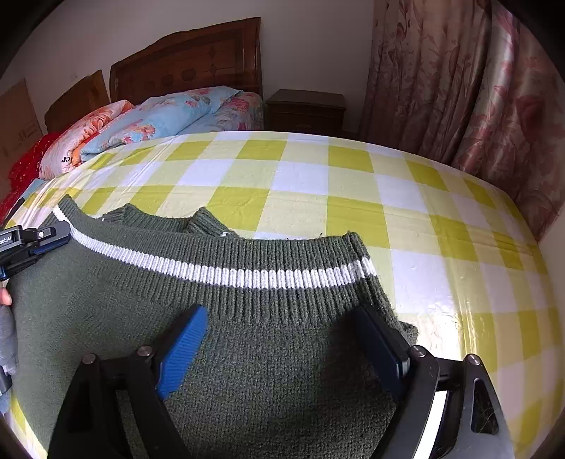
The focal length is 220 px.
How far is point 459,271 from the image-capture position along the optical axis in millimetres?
142

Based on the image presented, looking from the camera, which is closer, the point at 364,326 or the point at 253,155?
the point at 364,326

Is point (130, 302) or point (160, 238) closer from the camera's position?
point (130, 302)

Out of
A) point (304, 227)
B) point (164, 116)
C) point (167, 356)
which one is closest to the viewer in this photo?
point (167, 356)

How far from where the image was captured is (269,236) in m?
0.166

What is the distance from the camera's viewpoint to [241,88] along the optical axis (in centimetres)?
115.5

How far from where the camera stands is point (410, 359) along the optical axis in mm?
63

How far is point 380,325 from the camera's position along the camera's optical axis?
0.281ft

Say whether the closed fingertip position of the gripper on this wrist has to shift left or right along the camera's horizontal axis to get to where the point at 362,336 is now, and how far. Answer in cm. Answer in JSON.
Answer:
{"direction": "right", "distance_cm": 3.9}

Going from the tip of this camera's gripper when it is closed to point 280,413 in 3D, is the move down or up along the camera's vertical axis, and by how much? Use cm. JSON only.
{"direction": "down", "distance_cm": 4.0}

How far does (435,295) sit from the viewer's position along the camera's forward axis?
13.1 cm

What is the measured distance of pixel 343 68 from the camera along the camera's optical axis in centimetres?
101.6

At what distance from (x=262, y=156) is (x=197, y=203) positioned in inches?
3.89

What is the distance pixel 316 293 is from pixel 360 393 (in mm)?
59

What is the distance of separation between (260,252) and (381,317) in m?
0.077

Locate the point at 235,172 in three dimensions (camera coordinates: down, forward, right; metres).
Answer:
(-0.079, 0.221, -0.051)

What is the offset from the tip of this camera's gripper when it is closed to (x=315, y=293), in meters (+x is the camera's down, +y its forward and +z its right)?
(-0.011, -0.015, 0.017)

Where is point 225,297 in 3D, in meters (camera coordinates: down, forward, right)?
(0.029, 0.116, -0.031)

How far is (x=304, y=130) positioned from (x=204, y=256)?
4.125 feet

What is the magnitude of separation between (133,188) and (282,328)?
251mm

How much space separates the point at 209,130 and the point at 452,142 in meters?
0.861

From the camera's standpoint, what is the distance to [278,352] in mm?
98

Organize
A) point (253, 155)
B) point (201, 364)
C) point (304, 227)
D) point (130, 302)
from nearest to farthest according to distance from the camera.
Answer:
1. point (201, 364)
2. point (130, 302)
3. point (304, 227)
4. point (253, 155)

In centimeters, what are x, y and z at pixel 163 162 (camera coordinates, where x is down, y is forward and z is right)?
(-11.3, 25.0, -16.2)

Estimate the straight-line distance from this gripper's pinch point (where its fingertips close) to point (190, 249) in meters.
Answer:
0.069

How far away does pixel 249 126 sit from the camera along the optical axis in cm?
104.1
